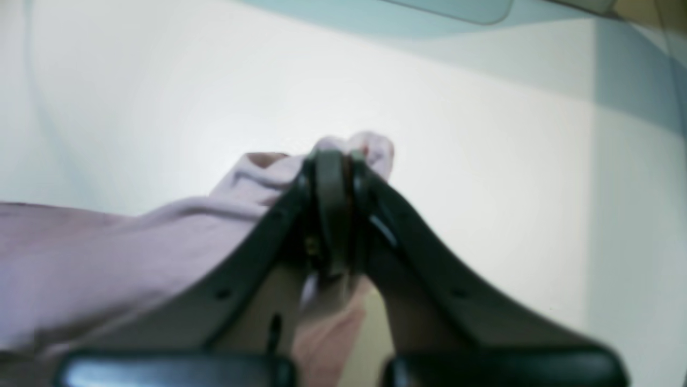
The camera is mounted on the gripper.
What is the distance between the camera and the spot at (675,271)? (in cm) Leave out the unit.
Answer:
23.6
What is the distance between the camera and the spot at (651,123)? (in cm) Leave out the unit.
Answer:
28.2
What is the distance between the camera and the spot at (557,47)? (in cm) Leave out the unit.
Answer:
31.6
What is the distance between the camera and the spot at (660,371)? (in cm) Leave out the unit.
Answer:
21.3
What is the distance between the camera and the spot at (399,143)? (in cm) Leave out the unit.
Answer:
28.2
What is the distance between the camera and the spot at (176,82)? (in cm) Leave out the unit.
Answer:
31.3
